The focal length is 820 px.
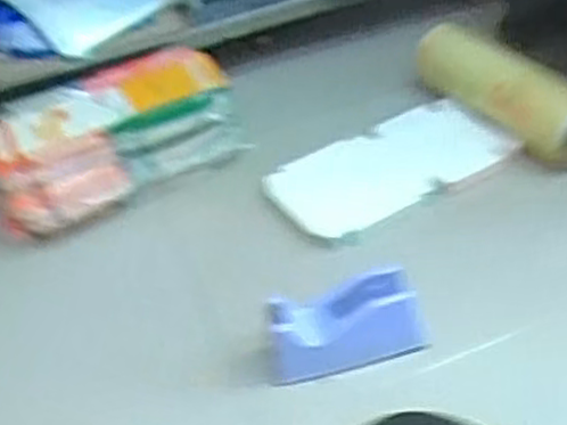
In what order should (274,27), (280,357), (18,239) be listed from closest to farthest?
(280,357), (18,239), (274,27)

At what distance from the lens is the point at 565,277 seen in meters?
1.161

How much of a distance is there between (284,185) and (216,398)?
1.439 ft

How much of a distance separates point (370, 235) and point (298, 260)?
0.893 feet

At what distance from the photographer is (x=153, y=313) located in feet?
4.339

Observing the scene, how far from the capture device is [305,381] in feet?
2.780

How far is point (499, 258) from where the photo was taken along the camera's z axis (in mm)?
1129

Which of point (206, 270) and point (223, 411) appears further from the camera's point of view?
point (206, 270)

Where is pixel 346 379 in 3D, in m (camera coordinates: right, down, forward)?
(0.067, 0.178, 0.857)

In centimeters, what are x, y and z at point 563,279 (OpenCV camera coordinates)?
(40.6, 9.7, 116.2)

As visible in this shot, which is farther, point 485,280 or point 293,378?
point 485,280

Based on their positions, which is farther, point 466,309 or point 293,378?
point 466,309

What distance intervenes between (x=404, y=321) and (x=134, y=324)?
0.623 metres

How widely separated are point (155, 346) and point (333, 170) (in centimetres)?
43.3

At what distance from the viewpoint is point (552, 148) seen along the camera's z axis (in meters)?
1.129

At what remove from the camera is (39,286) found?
1.244m

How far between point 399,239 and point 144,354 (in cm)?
51.8

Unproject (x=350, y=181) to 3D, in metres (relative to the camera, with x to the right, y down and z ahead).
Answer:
(0.102, -0.047, 1.244)

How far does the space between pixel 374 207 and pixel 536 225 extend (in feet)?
0.974

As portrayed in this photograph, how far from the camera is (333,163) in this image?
1191mm

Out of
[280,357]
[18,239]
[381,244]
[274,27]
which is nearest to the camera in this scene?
[280,357]

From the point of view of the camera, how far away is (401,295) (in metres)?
0.824

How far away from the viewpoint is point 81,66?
1436 millimetres
